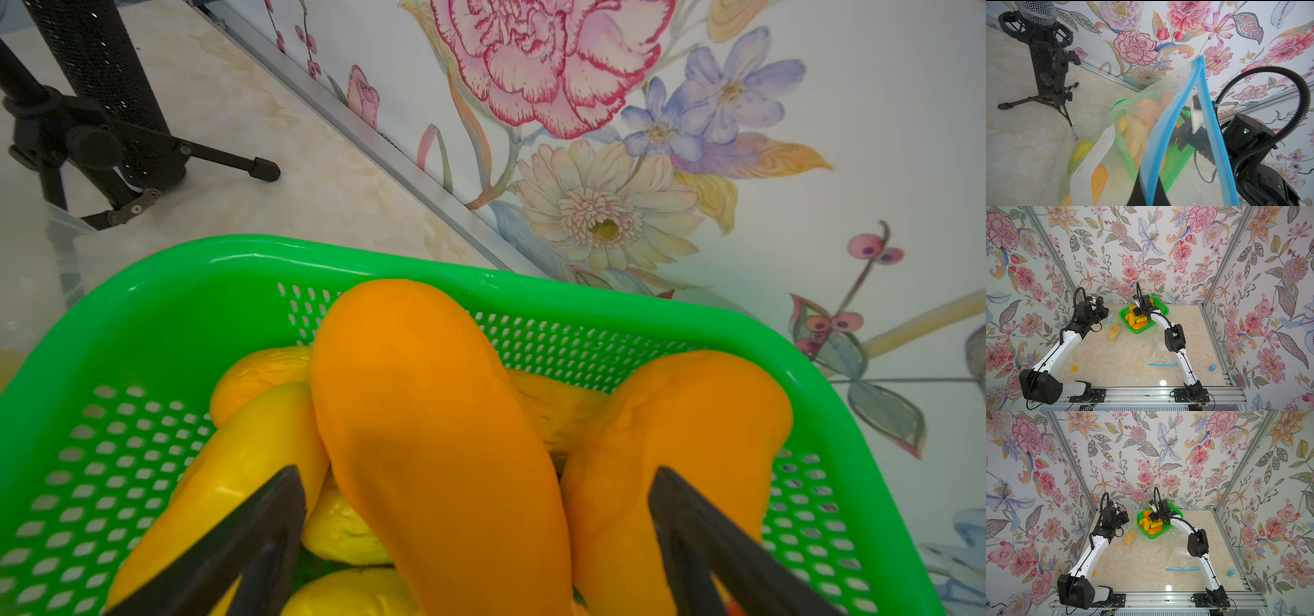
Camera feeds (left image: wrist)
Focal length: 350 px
- Give the depth of the surface at (149, 482) relative to the camera.
1: 15.5cm
2: 8.4cm
- 1
- What is the Euclidean distance between the orange mango near (427, 427) and the surface at (149, 482)?
1: 25.9cm
2: 13.8cm
3: 7.4cm
4: 48.5cm
- 2
- camera to the orange mango near (427, 427) distance pls
1: 7.0cm
2: 12.3cm
- 2
- Looking at this photo, what's the depth of the surface at (167, 314)?
1: 15.3cm
2: 32.4cm
3: 68.6cm
- 1
